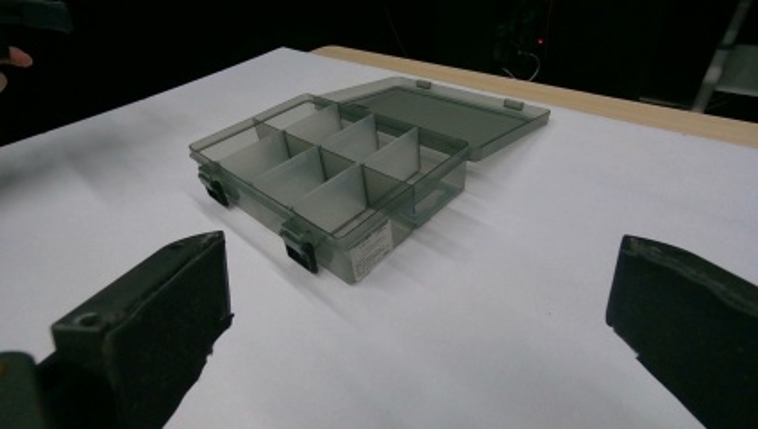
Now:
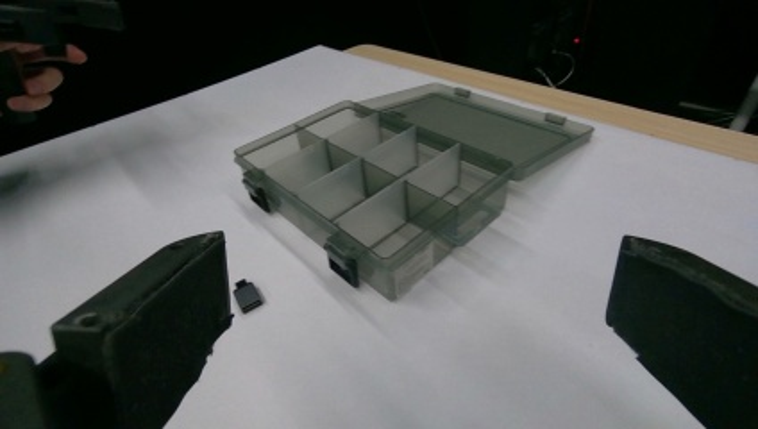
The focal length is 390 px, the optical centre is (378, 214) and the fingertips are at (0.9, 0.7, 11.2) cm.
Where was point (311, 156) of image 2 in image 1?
[269, 147]
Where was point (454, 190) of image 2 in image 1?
[415, 175]
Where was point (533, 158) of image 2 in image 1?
[491, 139]
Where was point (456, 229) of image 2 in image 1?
[414, 208]
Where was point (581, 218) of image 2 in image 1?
[541, 195]
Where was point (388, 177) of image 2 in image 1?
[346, 163]
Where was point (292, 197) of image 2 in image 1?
[247, 186]
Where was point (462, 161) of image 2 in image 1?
[421, 146]
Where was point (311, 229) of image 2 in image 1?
[270, 219]
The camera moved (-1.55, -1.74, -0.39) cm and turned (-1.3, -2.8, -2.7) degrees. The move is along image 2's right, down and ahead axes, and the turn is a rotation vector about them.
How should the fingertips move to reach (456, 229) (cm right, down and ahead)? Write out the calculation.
Match in image 1: (414, 208)
Lens distortion: small
Without the rotation = (414, 208) rotated by (1.3, 2.8, 2.7) degrees = (434, 201)
Shift in y = 201 − 229 = -28 px
Pixels from centre = 201 − 214 = -13 px
Depth = (focal length × move down − pixels from centre × move ahead) ÷ shift = (390 × (-1.74) − (-13) × (-0.39)) ÷ (-28) = (-678.6 − 5.07) ÷ (-28) = -683.67 ÷ (-28) = 24.4 cm
Right of the camera = (x − centre x) × depth ÷ focal length = (456 − 378) × 24.4 ÷ 390 = 4.9 cm
Down from the camera = (y − centre y) × depth ÷ focal length = (229 − 214) × 24.4 ÷ 390 = 0.9 cm
Offset = (right, down, depth) − fingertips = (4.9, 0.9, 24.4) − (0.9, 0.7, 11.2) = (4.0, 0.2, 13.2) cm
Between the fingers? no
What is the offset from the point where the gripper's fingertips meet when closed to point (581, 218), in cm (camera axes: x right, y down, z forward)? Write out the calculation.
Match in image 1: (541, 195)
Lens distortion: small
Without the rotation = (541, 195) rotated by (1.3, 2.8, 2.7) degrees = (565, 194)
Shift in y = 194 − 218 = -24 px
Pixels from centre = 194 − 214 = -20 px
Depth = (focal length × move down − pixels from centre × move ahead) ÷ shift = (390 × (-1.74) − (-20) × (-0.39)) ÷ (-24) = (-678.6 − 7.8) ÷ (-24) = -686.4 ÷ (-24) = 28.6 cm
Right of the camera = (x − centre x) × depth ÷ focal length = (581 − 378) × 28.6 ÷ 390 = 14.9 cm
Down from the camera = (y − centre y) × depth ÷ focal length = (218 − 214) × 28.6 ÷ 390 = 0.3 cm
Offset = (right, down, depth) − fingertips = (14.9, 0.3, 28.6) − (0.9, 0.7, 11.2) = (14.0, -0.4, 17.4) cm
Between the fingers? no
